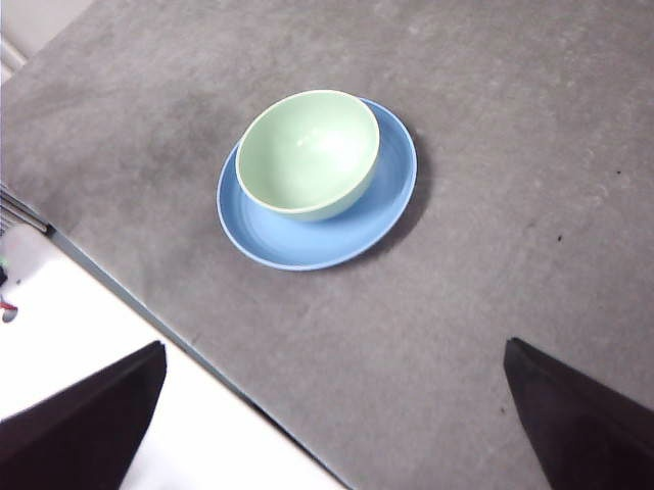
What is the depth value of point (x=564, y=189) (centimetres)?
Approximately 39.9 cm.

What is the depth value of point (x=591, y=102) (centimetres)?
Approximately 43.1 cm.

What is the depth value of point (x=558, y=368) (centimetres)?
Approximately 10.3 cm.

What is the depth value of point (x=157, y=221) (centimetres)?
Approximately 49.4 cm.

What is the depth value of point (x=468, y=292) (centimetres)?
Approximately 37.8 cm.

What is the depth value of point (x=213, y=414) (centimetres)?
Approximately 38.3 cm.

